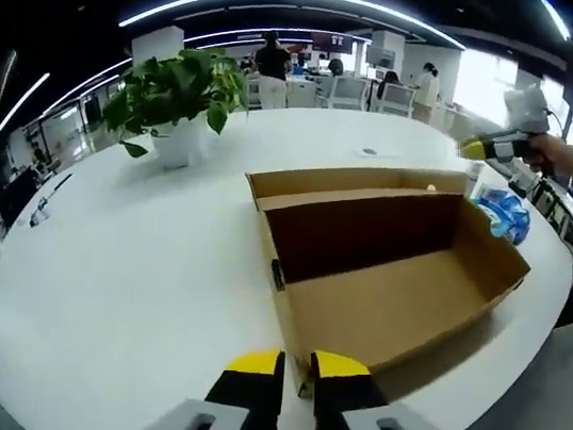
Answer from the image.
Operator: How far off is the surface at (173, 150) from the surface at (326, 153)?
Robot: Somewhere around 374 millimeters.
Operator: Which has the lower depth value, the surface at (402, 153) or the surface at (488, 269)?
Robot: The surface at (488, 269) is the nearer one.
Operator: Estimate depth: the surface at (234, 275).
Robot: Looks like 259 millimeters.
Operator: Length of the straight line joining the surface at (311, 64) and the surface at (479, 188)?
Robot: Estimated: 5641 millimeters.
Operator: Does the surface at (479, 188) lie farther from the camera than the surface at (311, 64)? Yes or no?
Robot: no
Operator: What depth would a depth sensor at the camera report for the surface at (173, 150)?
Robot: 473 millimeters.
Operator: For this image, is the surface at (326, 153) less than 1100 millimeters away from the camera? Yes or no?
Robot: yes
